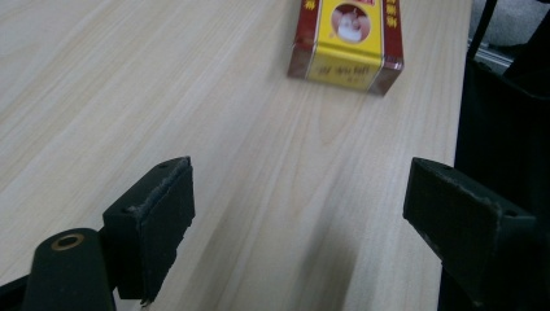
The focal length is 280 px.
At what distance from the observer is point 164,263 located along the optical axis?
0.07 m

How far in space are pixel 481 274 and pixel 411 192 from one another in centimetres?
3.0

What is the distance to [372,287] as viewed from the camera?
0.12 metres

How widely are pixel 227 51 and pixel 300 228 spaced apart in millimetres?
112

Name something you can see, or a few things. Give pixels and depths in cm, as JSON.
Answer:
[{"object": "box", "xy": [346, 39], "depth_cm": 14.9}]

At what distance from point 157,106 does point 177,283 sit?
0.09 metres

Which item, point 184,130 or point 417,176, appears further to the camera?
point 184,130

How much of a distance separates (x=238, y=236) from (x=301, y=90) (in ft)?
0.29

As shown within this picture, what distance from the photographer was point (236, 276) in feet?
0.38

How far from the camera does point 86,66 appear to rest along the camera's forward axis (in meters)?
0.15

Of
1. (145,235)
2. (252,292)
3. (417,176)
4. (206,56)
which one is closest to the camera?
(145,235)

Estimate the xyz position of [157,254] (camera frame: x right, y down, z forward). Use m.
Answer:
(-0.030, 0.025, 0.072)

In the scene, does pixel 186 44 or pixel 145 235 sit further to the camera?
pixel 186 44

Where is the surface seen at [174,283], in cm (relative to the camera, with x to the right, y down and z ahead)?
(-4.0, 5.1, 11.3)

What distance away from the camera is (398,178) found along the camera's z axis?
0.14m

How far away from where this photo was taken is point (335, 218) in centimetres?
13.1

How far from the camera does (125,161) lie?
132mm

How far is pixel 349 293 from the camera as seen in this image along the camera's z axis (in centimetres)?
11.8
